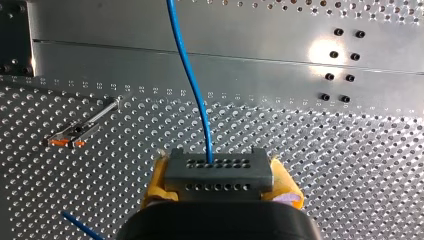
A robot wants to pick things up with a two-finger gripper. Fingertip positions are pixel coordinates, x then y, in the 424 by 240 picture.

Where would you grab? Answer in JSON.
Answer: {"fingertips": [[71, 118], [78, 147]]}

